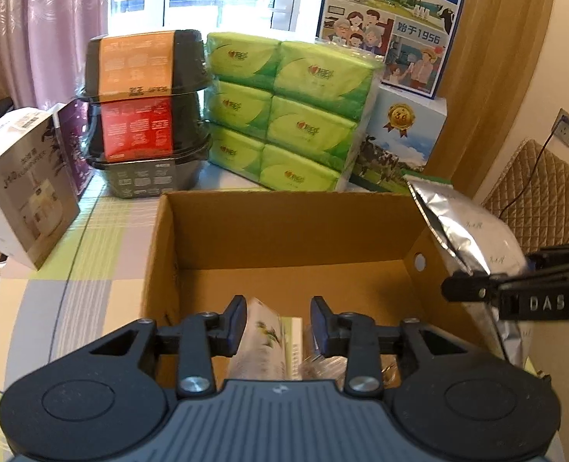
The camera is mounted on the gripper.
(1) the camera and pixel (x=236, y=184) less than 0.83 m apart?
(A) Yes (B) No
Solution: A
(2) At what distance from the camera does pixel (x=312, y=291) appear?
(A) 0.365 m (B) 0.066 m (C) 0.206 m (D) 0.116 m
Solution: A
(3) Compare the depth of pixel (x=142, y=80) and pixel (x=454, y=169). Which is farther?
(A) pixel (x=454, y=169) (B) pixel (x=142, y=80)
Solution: A
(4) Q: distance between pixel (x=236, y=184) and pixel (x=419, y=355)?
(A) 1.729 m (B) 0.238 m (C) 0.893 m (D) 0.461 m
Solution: D
